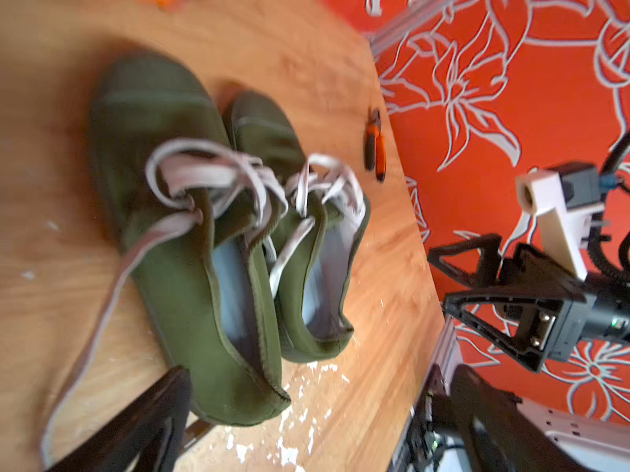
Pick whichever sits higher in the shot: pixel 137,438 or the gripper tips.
The gripper tips
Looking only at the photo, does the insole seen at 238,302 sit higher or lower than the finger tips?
Higher
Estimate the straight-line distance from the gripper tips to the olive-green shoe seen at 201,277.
4.0 inches
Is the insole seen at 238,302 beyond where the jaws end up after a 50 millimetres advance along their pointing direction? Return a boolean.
True
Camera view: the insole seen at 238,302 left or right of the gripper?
Left
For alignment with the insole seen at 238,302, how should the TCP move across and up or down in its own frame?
Left: 2.3 inches, then down: 1.7 inches
